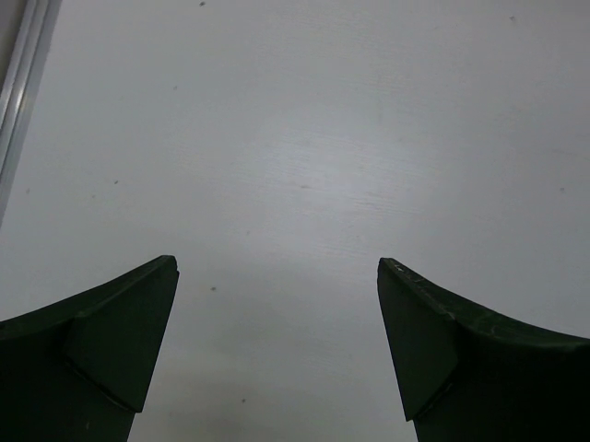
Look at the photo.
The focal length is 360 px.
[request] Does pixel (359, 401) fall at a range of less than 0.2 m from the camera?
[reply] no
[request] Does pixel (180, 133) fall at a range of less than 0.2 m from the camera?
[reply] no
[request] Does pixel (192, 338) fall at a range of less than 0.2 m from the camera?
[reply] no
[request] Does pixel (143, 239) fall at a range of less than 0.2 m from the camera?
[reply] no
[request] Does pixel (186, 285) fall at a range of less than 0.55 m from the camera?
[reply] yes
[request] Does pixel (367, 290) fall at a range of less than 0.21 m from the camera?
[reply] no
